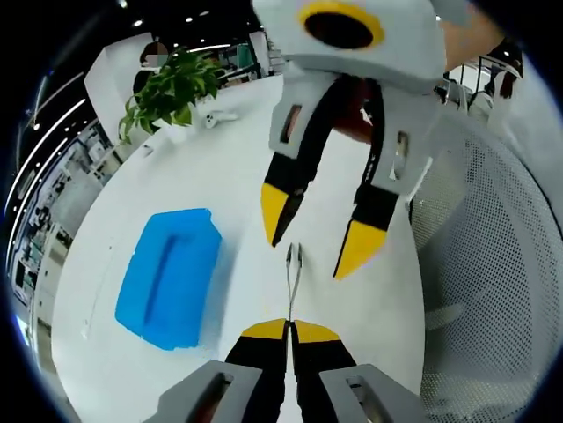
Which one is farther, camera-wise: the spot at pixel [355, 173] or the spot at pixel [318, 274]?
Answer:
The spot at pixel [355, 173] sits farther back.
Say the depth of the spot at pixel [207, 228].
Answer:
Somewhere near 206 millimetres.
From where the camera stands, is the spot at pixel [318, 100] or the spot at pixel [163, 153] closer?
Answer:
The spot at pixel [318, 100], I think.
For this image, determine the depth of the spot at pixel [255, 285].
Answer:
Approximately 197 millimetres.
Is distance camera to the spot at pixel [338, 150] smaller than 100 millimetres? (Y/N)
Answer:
N.
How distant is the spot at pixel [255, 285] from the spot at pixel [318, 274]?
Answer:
approx 71 millimetres
